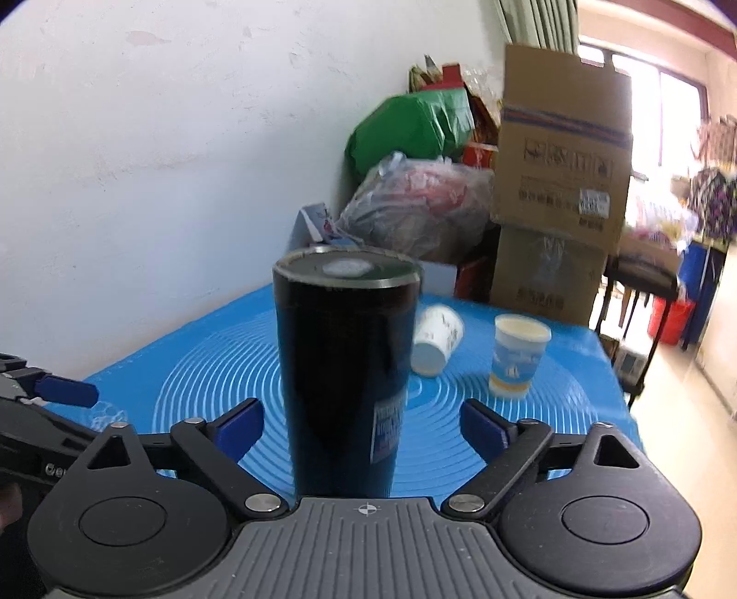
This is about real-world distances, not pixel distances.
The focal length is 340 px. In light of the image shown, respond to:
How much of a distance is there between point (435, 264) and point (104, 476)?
67.6 centimetres

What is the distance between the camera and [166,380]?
37.0cm

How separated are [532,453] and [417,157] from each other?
836 millimetres

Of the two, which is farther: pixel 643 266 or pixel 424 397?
pixel 643 266

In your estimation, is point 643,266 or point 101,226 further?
point 643,266

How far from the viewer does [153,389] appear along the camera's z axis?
34.8 cm

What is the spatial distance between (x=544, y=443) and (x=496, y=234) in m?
0.81

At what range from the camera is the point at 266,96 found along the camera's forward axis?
21.73 inches

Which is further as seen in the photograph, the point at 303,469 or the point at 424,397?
the point at 424,397

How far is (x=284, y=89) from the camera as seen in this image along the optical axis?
0.59 metres

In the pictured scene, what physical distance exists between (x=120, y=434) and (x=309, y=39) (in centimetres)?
87.5

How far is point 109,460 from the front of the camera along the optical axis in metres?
0.07

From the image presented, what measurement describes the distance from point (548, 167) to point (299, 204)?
0.55m

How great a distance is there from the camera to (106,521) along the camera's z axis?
0.133 feet

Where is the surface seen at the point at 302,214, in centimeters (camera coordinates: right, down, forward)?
(-15.9, -26.0, 78.5)

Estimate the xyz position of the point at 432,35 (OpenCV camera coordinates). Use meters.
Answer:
(0.310, -1.419, 1.229)

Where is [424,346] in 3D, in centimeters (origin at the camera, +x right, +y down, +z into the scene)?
(6.6, 2.8, 41.2)

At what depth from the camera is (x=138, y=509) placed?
0.153ft

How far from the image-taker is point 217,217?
0.54 m

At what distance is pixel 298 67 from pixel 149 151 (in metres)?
0.43

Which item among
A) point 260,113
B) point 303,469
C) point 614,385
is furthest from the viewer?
point 260,113

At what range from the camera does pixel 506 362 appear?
1.205 feet

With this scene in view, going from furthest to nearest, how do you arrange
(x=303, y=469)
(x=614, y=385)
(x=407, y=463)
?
(x=614, y=385), (x=407, y=463), (x=303, y=469)
